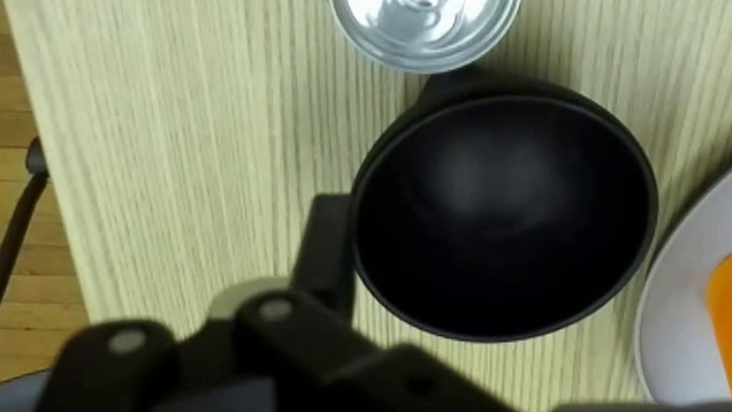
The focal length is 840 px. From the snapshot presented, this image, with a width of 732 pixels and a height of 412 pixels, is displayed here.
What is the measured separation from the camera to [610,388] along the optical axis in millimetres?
472

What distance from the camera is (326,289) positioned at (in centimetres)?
12.6

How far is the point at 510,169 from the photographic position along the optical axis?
0.365m

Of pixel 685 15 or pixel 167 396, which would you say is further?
pixel 685 15

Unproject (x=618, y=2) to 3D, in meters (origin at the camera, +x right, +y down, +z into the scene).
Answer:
(0.105, -0.084, 0.337)

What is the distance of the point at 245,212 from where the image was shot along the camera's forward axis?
1.313ft

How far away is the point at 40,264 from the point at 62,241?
0.062 meters

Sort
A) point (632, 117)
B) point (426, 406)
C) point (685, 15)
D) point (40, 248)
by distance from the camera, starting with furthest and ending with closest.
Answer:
point (40, 248) > point (632, 117) > point (685, 15) > point (426, 406)

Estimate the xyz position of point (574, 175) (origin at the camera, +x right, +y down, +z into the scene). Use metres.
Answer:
(0.091, -0.013, 0.360)

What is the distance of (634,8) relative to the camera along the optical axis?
33.9 centimetres

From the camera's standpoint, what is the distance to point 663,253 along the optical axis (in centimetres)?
39.4

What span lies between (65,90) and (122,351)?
0.280 m

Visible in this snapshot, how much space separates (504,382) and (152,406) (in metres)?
0.384

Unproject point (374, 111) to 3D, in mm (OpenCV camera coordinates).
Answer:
(4, -42, 368)

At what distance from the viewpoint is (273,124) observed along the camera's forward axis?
14.66 inches

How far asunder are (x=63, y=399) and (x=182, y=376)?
1.7cm

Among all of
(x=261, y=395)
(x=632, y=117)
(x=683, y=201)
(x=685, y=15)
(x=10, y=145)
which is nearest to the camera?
(x=261, y=395)

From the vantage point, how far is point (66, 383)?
0.103m

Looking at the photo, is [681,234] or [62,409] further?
[681,234]

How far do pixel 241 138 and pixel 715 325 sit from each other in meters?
0.244

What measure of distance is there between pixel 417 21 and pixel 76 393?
15.7 centimetres

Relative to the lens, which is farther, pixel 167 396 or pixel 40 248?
pixel 40 248

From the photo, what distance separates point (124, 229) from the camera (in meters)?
0.406
